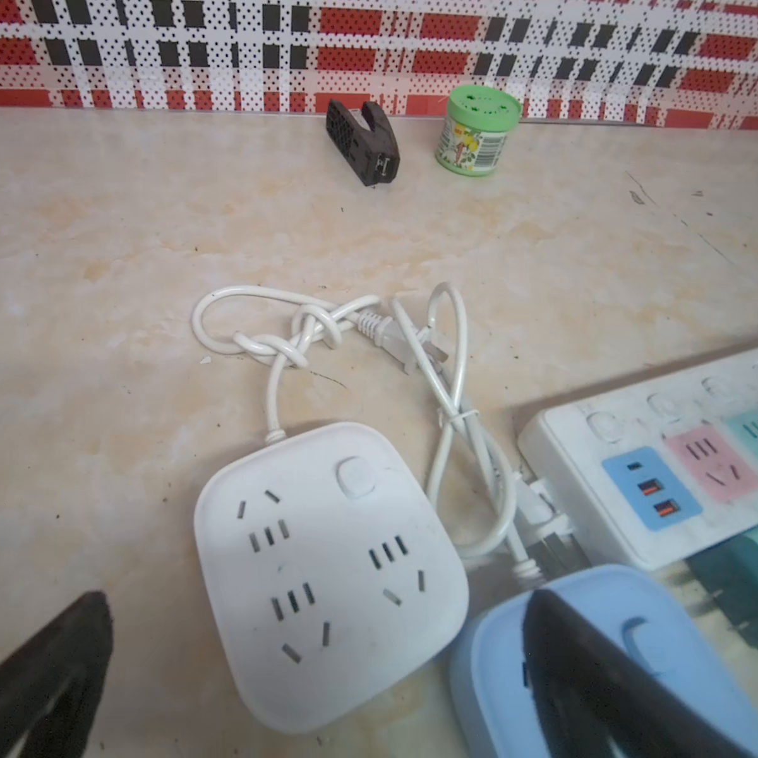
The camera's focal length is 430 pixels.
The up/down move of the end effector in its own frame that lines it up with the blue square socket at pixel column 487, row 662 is 2.7 inches down.
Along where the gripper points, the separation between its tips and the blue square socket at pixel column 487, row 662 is 1.3 inches.
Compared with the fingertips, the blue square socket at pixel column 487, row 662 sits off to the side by 2.5 inches to the right.
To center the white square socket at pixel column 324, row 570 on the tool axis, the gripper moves 0.2 inches to the right and 2.0 inches down.
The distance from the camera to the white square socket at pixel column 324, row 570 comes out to 6.6 inches.
